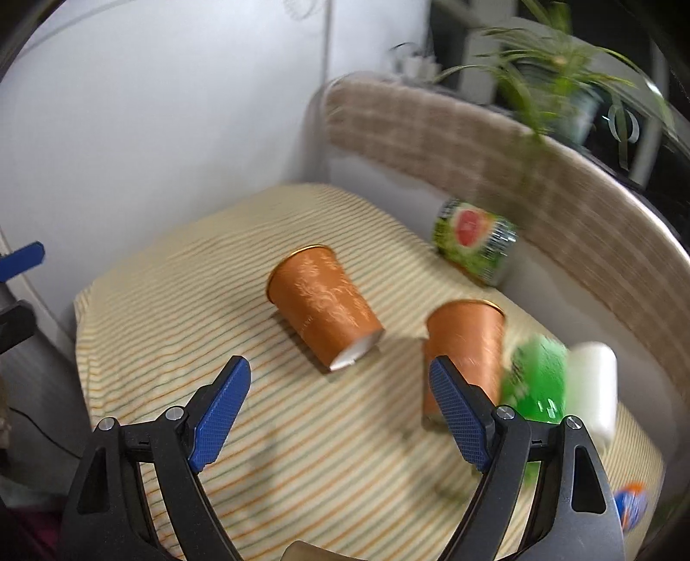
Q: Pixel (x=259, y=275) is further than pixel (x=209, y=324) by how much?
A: About 2.0 in.
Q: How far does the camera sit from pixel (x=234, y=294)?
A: About 10.2 in.
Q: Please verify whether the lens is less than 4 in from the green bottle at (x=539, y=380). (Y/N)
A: N.
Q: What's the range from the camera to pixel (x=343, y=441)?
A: About 6.7 in.
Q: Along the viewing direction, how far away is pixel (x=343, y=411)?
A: About 7.3 in.
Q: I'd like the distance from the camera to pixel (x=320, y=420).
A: About 7.1 in.
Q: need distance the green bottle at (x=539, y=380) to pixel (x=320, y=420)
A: About 6.7 in.
